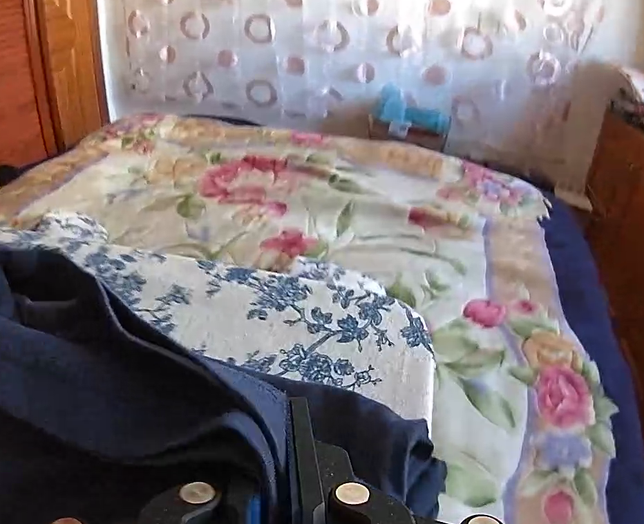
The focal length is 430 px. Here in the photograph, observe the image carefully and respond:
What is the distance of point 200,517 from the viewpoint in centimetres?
6.7

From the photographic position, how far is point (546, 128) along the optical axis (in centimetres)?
166.3

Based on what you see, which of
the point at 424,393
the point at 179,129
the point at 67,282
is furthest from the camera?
the point at 179,129

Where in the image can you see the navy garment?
(15,384)

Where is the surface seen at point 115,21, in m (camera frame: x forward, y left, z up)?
(1.790, 1.023, 1.296)

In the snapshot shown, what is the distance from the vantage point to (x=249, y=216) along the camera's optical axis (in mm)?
881

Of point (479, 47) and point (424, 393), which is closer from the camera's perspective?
point (424, 393)

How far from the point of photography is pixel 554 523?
40.1 centimetres

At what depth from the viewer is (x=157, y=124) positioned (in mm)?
1267

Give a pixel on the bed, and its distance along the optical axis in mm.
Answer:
(326,315), 268 mm

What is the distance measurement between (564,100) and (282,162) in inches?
52.96

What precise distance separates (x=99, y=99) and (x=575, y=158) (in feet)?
7.942

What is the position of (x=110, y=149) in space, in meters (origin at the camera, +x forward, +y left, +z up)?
(1.104, 0.600, 0.340)

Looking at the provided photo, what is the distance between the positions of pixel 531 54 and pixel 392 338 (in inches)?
70.19

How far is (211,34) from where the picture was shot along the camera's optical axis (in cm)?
178.2

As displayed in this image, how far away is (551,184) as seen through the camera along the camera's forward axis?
175.3cm

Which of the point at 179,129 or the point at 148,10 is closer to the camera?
the point at 179,129

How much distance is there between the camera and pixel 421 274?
0.765 m

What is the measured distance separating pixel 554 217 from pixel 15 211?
4.439ft
